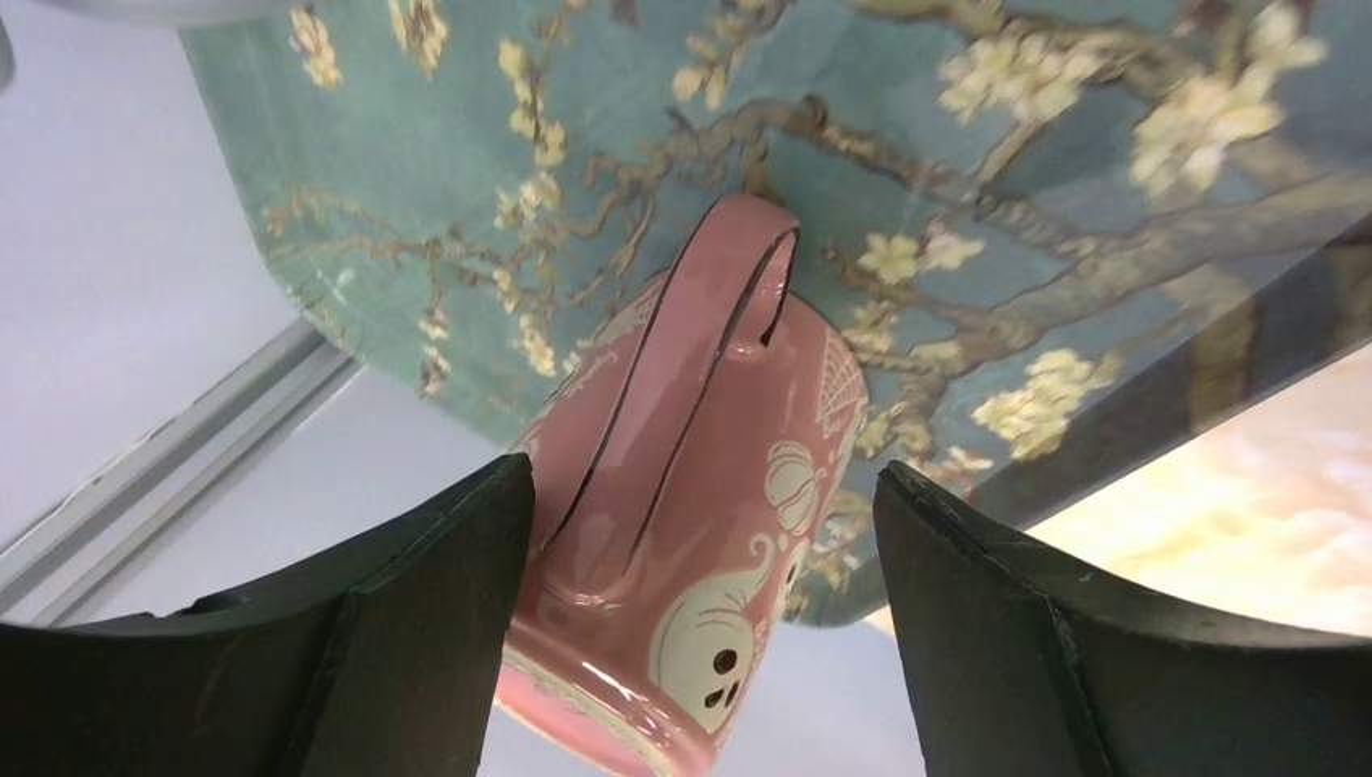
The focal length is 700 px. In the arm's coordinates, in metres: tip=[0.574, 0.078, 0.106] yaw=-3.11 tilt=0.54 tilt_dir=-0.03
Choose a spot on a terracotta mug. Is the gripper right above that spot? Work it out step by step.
Terracotta mug: pixel (688, 441)
Going straight down, the gripper lands at: (697, 479)
Offset right in the image ≈ -0.004 m
Offset up in the image ≈ 0.007 m
Image right, in the arm's axes = (cos(yaw), sin(yaw)) = (cos(-3.11), sin(-3.11)) = (-1.000, -0.032)
Image up, in the arm's axes = (-sin(yaw), cos(yaw)) = (0.032, -1.000)
Move = offset right × image right + offset up × image up = -0.004 × (-1.000, -0.032) + 0.007 × (0.032, -1.000) = (0.004, -0.007) m
New position = tip + move = (0.574, 0.078) + (0.004, -0.007) = (0.578, 0.071) m
Length of the move = √(0.004² + (-0.007)²) = 0.008 m
Lined up (within 0.02 m)? 0.008 < 0.02, so yes
